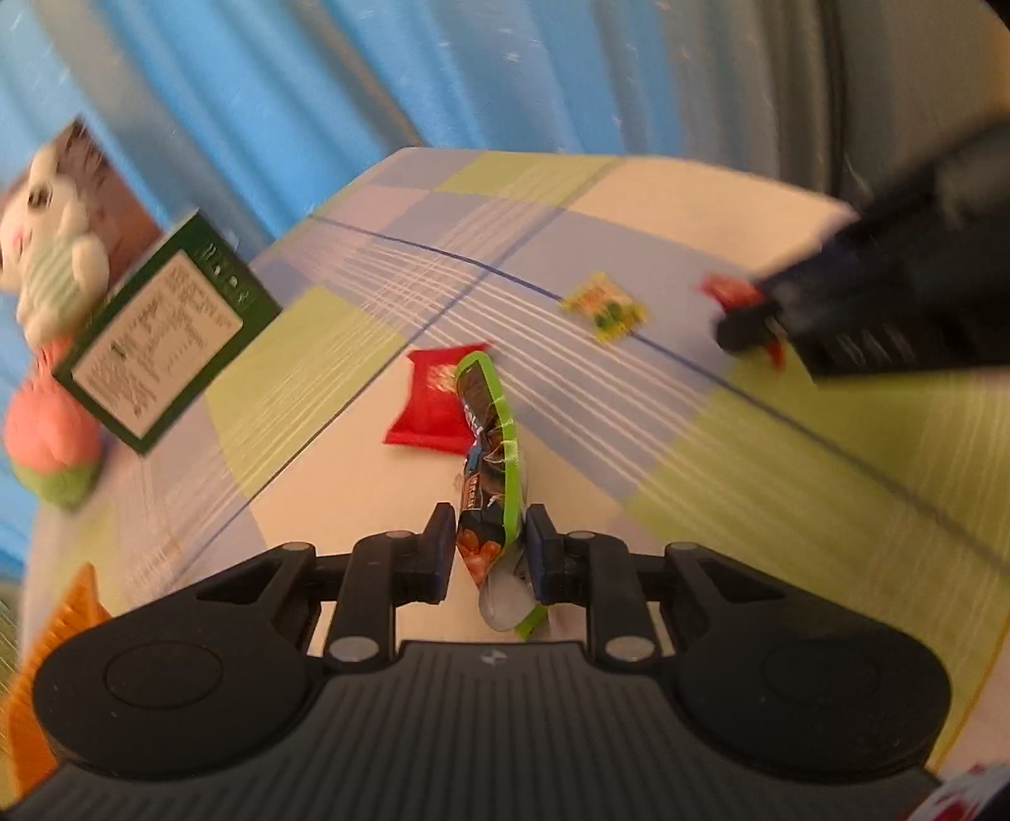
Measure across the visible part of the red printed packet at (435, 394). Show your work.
Real size ≈ 5.1 cm
Endpoints: (427, 447), (442, 349)
Size in pixels = √((442 − 427)² + (447 − 349)²) = 99 px
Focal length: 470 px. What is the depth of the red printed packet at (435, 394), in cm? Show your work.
Depth = focal length × real size ÷ size in pixels = 470 × 5.1 ÷ 99 = 24.2 cm
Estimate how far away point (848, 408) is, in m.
0.157
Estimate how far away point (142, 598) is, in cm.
24.8
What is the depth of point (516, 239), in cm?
32.1
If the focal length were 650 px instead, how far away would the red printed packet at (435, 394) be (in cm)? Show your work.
Depth = focal length × real size ÷ size in pixels = 650 × 5.1 ÷ 99 = 33.5 cm
